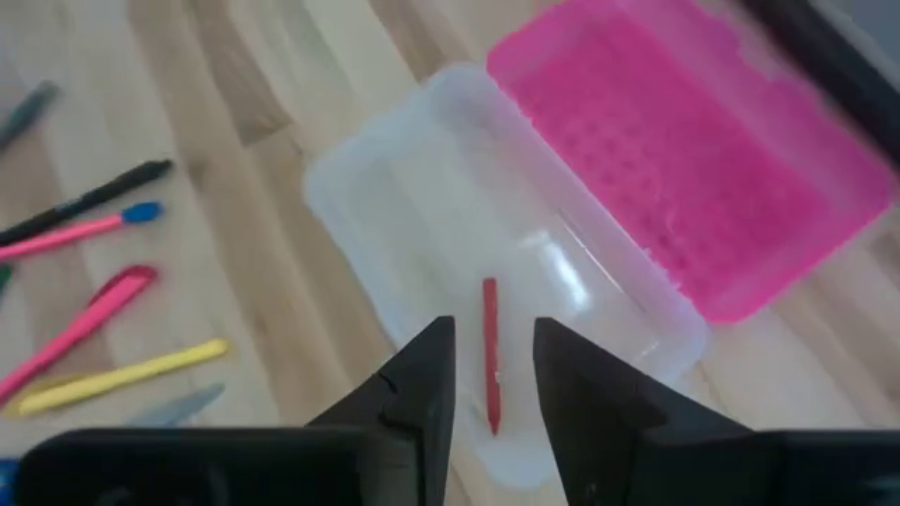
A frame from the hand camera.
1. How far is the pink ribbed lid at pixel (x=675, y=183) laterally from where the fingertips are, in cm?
right 13.0
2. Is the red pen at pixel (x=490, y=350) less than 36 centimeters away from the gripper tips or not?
Yep.
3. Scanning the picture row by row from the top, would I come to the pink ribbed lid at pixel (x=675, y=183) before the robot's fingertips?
Yep.
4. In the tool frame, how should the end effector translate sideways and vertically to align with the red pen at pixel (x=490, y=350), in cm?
right 1.2 and down 9.1
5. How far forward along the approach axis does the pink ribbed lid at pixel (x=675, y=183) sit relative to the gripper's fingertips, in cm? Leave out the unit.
18.9
